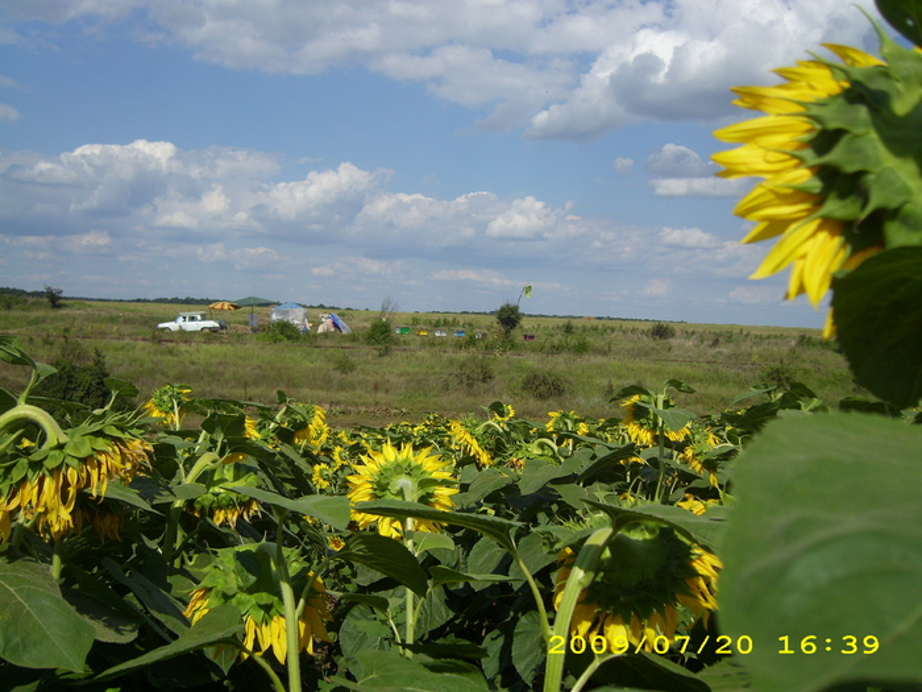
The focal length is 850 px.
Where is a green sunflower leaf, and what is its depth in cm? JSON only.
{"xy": [447, 517], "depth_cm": 124.0}
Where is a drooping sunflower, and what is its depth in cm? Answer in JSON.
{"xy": [643, 589], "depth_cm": 138.5}
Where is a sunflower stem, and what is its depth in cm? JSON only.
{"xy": [410, 547], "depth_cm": 195.3}
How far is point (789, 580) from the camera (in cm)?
68.1
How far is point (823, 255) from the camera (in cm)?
91.8
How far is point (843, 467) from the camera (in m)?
0.715
